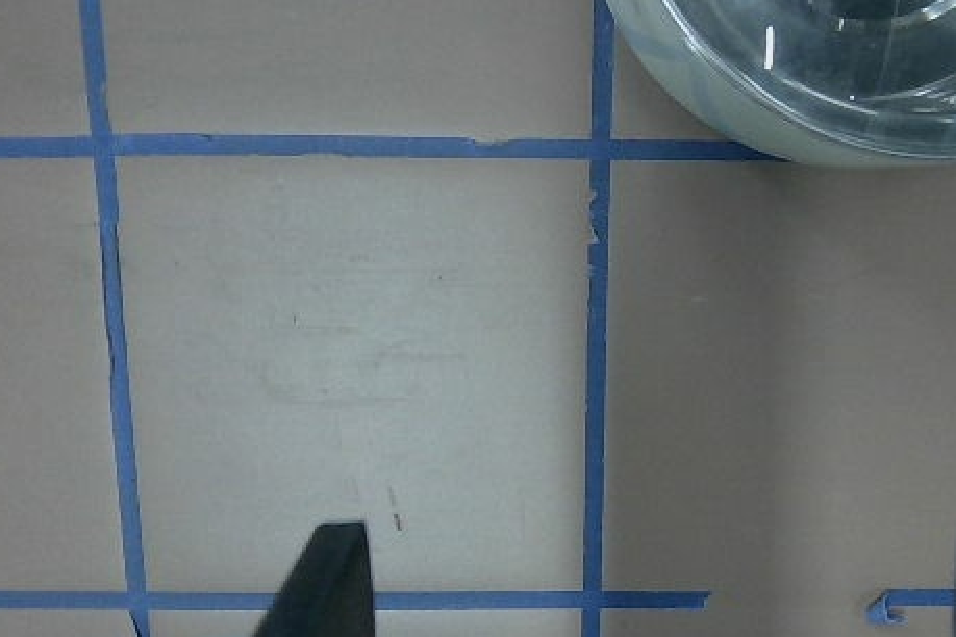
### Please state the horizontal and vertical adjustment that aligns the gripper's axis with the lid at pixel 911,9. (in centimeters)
11.8 cm right / 11.1 cm up

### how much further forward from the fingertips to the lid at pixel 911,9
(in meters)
Roughly 0.289 m

